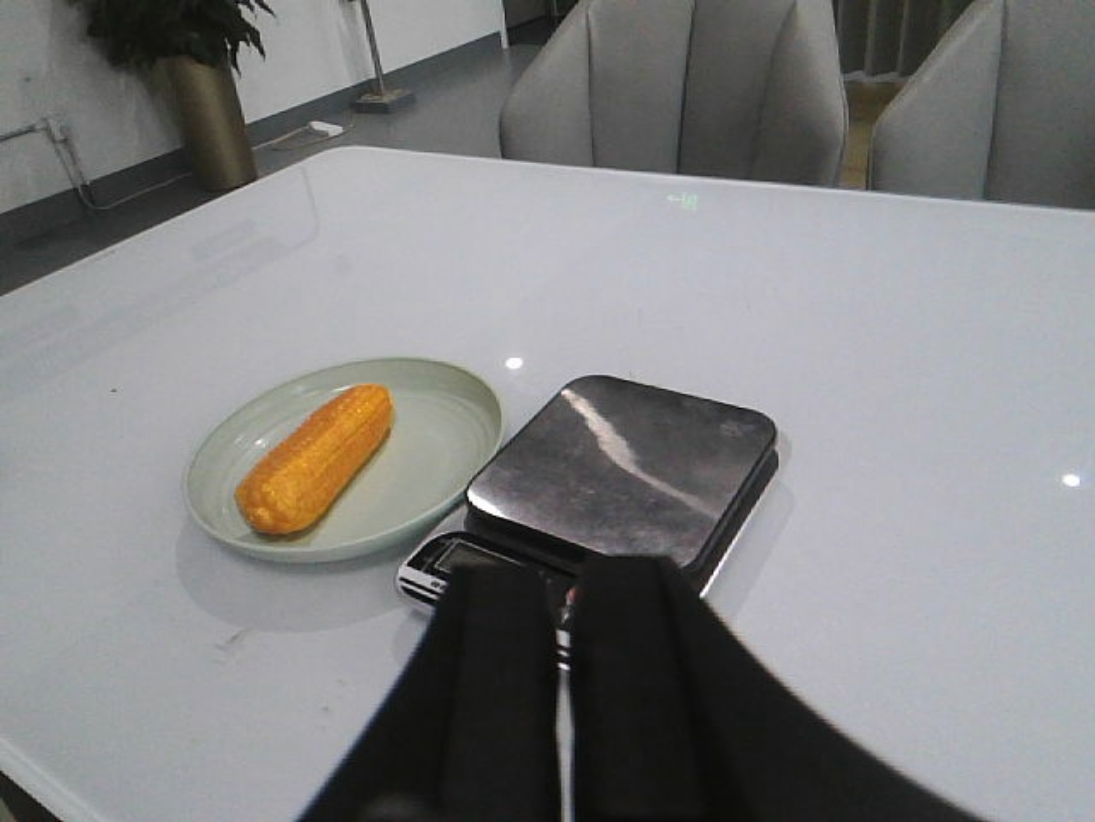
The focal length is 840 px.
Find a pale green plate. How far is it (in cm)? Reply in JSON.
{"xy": [447, 428], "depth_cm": 55.7}
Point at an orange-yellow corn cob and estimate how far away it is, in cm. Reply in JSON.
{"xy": [295, 483], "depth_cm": 47.5}
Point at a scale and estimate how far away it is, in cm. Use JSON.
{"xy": [625, 466], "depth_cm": 45.5}
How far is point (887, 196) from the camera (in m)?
0.823
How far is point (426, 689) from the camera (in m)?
0.086
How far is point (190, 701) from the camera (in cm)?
40.5
